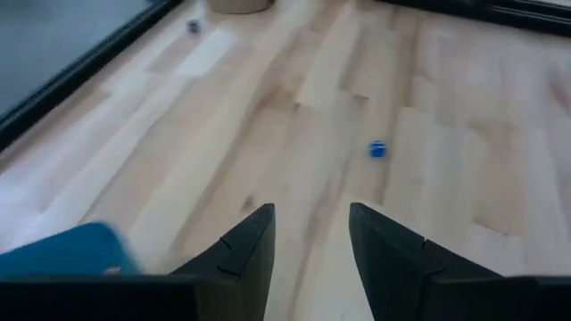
(1) How far ahead, along the approach direction, is the small die @ <377, 145> from the gripper fingers?
Solution: About 0.217m along the axis.
(2) what sideways move puts the gripper in line with the small die @ <377, 145>?
Solution: About 0.091m right, I think.
